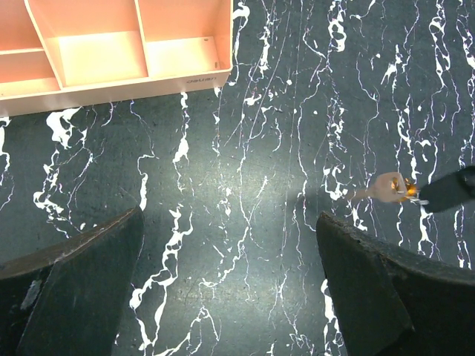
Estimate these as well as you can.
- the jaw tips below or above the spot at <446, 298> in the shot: above
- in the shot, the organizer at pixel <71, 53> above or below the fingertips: above
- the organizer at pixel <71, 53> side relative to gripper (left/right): left
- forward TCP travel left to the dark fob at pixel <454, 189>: 4.3 centimeters
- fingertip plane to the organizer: 19.2 centimeters
